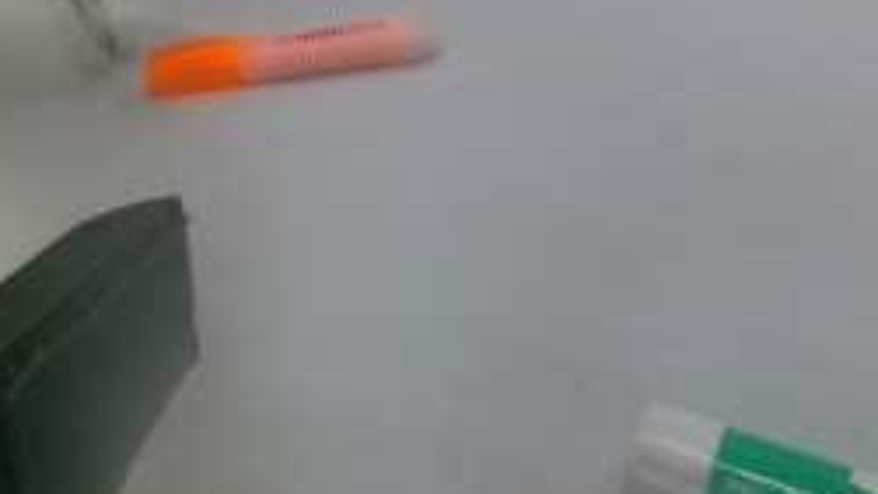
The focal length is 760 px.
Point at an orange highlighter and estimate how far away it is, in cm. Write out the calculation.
Pixel: (215, 61)
Edges: (143, 72), (431, 34)
Apparent span = sqrt((431 - 143)^2 + (72 - 34)^2) = 290 px
Actual span: about 11.7 cm
Distance from the camera = focal length * actual span / apparent span = 760 * 11.7 / 290 = 30.7 cm
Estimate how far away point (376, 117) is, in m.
0.29
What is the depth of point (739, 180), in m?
0.24
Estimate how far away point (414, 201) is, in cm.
24.1
